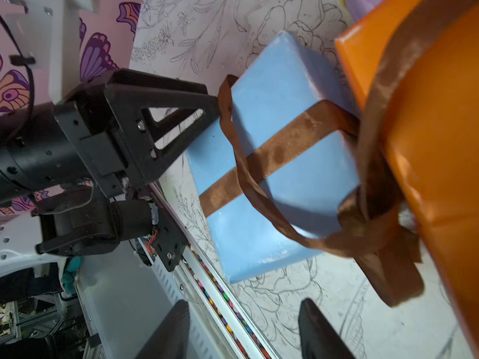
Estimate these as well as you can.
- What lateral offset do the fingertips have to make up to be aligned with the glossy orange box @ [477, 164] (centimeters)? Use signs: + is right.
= 7.4
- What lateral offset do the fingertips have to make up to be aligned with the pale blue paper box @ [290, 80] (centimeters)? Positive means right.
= 3.0
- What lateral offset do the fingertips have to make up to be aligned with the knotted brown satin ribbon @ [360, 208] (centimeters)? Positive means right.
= 5.6
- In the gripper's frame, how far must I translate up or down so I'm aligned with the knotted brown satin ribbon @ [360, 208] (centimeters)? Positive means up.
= 3.2
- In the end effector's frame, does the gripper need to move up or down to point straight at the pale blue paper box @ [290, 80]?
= up
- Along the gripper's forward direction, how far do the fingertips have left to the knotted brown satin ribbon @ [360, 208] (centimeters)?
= 2.8
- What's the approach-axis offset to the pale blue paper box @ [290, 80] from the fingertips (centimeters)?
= 9.3
